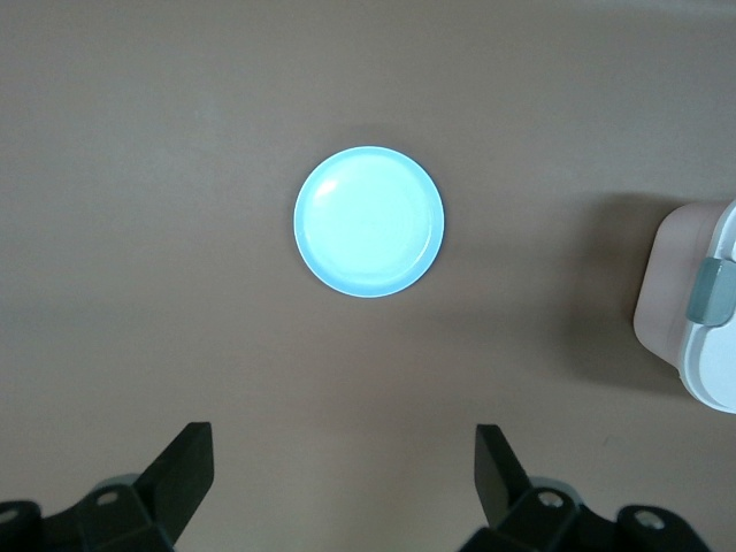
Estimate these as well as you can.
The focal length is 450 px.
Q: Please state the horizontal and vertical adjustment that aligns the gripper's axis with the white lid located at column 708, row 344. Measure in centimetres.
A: 34.1 cm right; 2.4 cm down.
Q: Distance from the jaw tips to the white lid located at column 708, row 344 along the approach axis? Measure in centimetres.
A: Approximately 26.9 cm.
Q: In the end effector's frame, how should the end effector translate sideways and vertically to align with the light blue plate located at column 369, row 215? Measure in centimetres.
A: 0.7 cm right; 10.9 cm up.
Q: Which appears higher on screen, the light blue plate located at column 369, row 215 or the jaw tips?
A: The light blue plate located at column 369, row 215.
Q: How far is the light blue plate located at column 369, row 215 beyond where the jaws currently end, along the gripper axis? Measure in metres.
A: Approximately 0.409 m.
